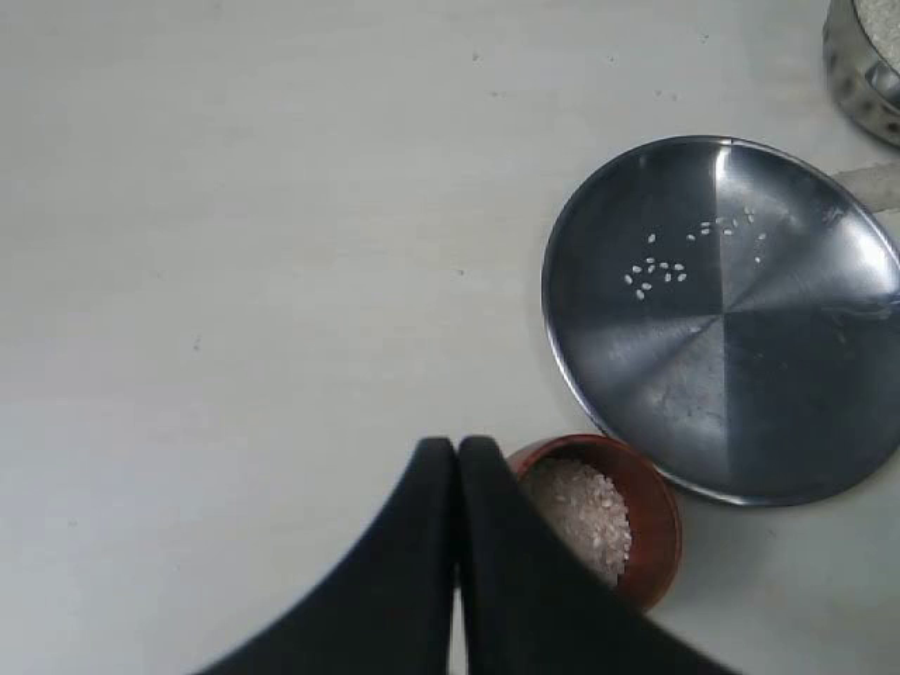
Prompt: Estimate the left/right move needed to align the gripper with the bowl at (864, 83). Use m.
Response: 0.227 metres right.

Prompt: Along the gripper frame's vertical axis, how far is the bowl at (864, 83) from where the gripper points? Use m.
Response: 0.052 metres up.

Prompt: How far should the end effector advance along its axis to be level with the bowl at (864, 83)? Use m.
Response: 0.302 metres.

